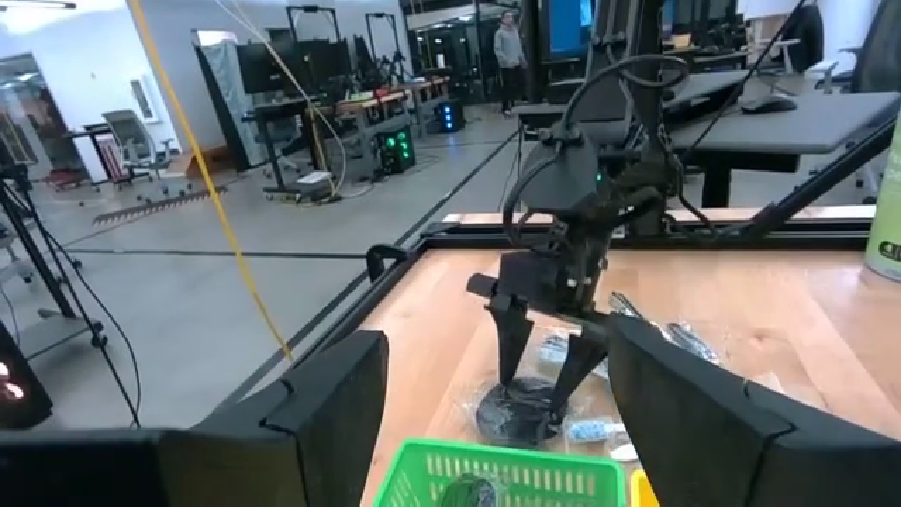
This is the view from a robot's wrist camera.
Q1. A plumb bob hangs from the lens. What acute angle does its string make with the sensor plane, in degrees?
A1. 24

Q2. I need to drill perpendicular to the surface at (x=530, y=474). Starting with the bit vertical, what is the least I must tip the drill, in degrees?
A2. 76

